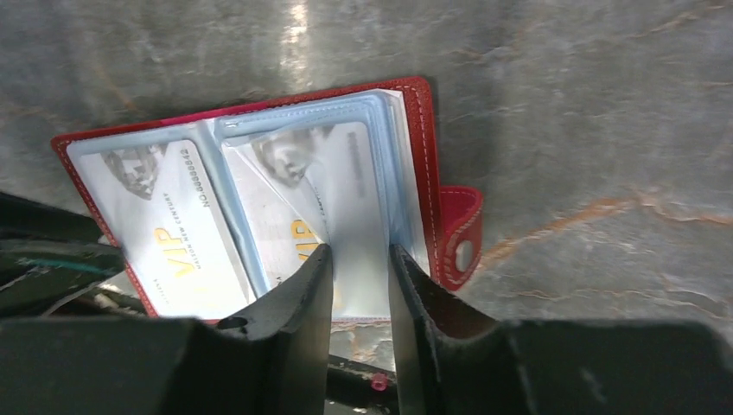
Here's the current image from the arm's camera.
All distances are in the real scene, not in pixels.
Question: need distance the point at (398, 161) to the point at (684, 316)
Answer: 13.0 centimeters

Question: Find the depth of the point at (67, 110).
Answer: 16.0 centimeters

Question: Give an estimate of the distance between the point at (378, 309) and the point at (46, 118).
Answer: 16.9 centimeters

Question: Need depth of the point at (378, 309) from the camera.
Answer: 16.2 centimeters

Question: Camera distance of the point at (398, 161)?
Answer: 13.0 centimeters

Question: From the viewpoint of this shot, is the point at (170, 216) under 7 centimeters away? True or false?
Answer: false

